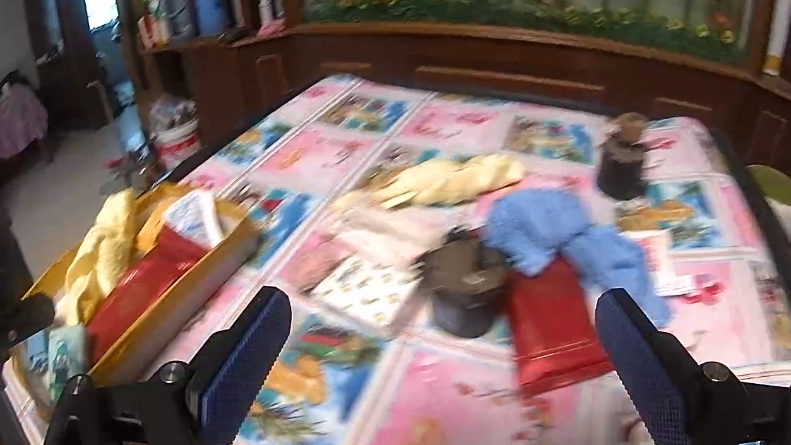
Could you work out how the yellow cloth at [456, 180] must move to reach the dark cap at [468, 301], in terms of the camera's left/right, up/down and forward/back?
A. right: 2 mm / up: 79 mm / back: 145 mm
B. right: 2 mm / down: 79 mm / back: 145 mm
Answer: B. right: 2 mm / down: 79 mm / back: 145 mm
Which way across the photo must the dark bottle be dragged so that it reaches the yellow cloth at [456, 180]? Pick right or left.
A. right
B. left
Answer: B. left
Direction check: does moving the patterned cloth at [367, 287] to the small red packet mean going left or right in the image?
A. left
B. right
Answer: B. right
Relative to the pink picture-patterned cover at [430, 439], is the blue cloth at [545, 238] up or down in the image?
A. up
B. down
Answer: A. up
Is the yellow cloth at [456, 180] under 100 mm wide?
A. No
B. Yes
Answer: B. Yes
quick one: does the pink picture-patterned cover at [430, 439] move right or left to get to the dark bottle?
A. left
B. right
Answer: B. right
